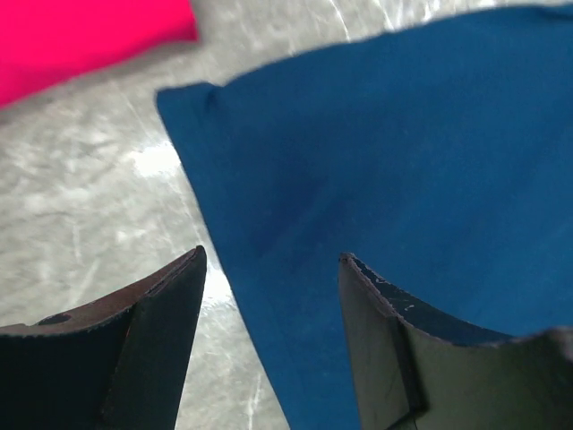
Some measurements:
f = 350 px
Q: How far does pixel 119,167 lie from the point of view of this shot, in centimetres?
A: 27.0
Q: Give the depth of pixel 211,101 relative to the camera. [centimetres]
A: 26.6
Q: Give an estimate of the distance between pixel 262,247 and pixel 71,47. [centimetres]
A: 19.0
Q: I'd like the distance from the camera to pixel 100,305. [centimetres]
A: 8.6
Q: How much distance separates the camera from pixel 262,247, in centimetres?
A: 29.3
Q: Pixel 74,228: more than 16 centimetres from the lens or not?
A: yes
